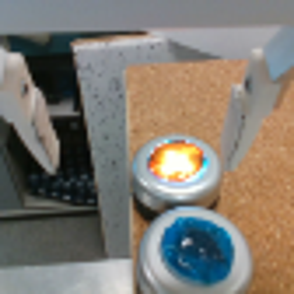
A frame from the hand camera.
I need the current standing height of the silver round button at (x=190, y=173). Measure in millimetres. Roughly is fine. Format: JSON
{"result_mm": 42}
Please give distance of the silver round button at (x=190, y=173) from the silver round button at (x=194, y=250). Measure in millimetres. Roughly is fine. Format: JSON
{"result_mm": 63}
